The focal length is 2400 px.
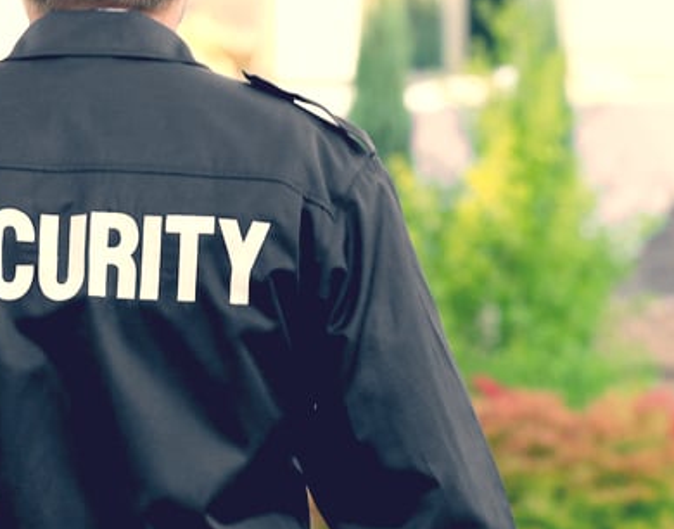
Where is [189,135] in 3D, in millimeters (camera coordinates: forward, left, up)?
(2609, 161, 140)

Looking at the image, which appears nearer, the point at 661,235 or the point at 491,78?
the point at 491,78

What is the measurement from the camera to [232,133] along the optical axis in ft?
8.59

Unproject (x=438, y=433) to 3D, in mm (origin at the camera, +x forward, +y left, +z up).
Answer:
(2577, -108, -180)

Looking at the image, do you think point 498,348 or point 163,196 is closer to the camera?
point 163,196

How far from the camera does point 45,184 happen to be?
2.59 m

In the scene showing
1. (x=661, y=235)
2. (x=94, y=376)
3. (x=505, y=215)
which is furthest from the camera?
(x=661, y=235)

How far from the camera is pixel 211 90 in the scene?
2651 mm

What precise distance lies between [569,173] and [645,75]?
373 inches

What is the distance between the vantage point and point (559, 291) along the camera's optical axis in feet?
44.4

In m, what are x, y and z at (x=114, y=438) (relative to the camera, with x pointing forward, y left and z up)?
(2.50, 0.23, -0.18)

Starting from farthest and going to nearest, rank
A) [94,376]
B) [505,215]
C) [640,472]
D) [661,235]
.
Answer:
[661,235]
[505,215]
[640,472]
[94,376]

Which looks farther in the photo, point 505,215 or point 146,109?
point 505,215

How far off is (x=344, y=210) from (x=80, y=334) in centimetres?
32

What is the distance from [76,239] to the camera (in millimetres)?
2554

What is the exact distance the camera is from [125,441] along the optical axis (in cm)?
250

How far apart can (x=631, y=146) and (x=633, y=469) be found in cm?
1111

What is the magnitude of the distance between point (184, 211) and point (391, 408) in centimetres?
31

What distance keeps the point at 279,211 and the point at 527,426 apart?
29.6 ft

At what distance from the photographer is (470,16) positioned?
2307cm

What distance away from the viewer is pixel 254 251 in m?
2.55

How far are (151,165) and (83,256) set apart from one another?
5.1 inches

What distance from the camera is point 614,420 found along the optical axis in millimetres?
11505
